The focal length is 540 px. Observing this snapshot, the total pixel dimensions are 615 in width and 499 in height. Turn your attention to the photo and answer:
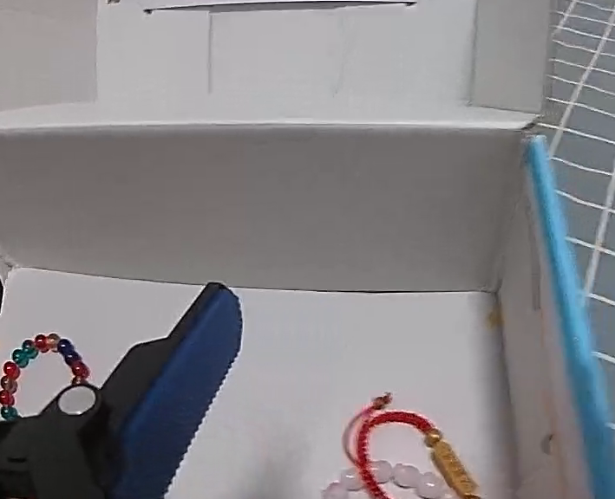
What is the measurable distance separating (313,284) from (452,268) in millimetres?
78

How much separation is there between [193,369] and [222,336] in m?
0.01

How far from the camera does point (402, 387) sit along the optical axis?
26.4 cm

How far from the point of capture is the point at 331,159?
8.83 inches

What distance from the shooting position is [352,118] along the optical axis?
21.2 cm

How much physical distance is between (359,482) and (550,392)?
4.29 inches

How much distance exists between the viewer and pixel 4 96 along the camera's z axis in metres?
0.33

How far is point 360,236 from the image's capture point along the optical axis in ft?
0.86

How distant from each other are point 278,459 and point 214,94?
30.9cm

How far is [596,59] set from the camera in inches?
17.00

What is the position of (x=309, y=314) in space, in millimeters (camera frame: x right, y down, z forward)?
(0, 36, 299)

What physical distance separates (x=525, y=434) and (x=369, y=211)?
0.408 ft

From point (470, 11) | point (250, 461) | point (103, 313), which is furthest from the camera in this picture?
point (470, 11)

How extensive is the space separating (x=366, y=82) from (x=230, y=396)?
0.894ft

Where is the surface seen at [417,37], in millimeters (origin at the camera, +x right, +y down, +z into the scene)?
(86, -172, 402)

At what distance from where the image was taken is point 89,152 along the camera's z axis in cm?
24.2

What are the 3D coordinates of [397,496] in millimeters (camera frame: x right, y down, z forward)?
(35, 117, 230)

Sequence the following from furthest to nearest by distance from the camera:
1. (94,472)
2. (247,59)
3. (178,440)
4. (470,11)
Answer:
(247,59)
(470,11)
(178,440)
(94,472)

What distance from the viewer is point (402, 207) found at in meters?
0.24

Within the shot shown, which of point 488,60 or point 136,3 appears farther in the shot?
point 136,3

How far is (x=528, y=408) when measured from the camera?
8.04 inches

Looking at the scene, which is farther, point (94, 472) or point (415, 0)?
point (415, 0)

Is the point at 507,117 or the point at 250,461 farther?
the point at 250,461
